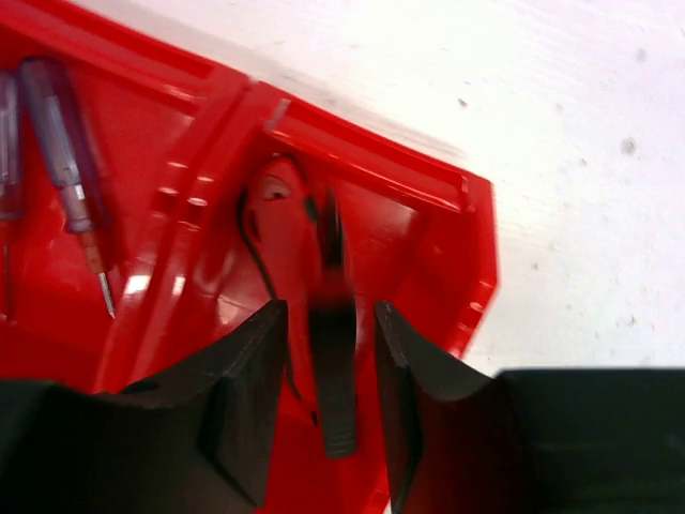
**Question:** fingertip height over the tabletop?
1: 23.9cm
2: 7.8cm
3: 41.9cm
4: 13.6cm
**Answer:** 2

